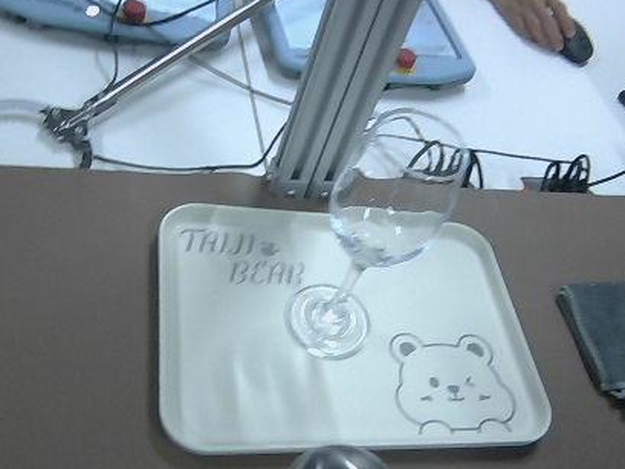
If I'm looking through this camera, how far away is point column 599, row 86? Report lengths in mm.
1170
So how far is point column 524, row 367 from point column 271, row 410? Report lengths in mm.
226
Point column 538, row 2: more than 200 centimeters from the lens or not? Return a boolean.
false
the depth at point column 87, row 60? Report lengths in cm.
87.6
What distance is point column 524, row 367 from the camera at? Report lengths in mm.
598
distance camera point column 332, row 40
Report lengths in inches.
21.5
